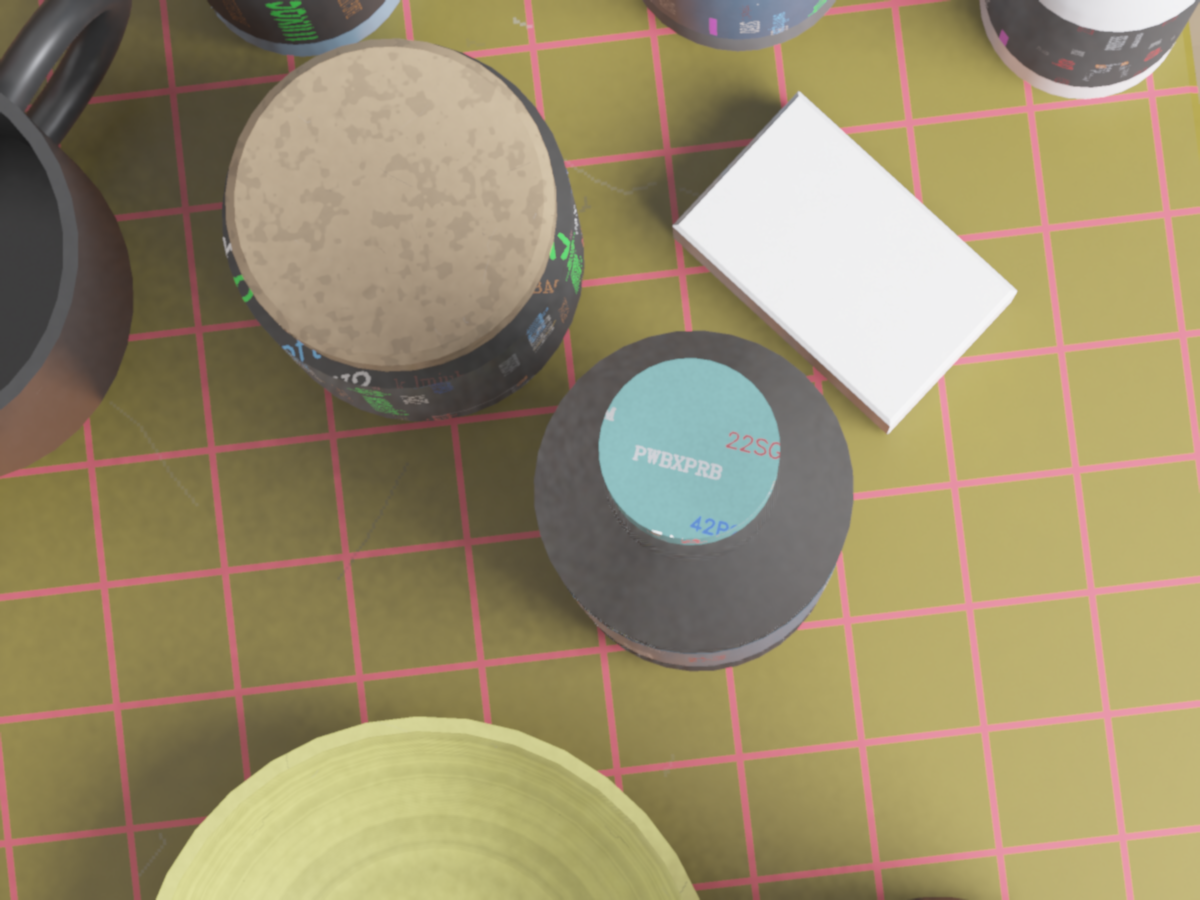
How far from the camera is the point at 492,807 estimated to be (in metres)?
0.915

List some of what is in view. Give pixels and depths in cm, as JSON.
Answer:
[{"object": "jar", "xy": [405, 229], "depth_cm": 83.7}]

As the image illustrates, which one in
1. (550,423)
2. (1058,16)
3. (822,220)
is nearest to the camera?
(550,423)

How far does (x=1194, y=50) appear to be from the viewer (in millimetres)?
1563

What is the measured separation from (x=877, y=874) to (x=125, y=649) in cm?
17.2

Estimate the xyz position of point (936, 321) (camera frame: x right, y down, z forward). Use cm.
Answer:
(7.2, -2.8, 91.1)

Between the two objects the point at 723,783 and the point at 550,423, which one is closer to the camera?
the point at 550,423

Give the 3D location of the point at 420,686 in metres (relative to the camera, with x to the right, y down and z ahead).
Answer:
(-0.039, 0.052, 0.930)

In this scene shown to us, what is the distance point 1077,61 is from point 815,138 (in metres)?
0.061

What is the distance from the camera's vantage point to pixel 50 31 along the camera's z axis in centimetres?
87.3

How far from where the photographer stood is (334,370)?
85.4 centimetres

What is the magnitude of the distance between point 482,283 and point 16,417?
0.108 metres

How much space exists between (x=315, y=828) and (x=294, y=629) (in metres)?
0.046

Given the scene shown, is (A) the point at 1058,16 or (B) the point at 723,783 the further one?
(B) the point at 723,783

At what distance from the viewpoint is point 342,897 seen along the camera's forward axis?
0.923 metres

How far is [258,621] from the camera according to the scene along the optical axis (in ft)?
3.059

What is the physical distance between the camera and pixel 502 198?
83.7 centimetres

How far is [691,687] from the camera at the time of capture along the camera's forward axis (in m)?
0.928
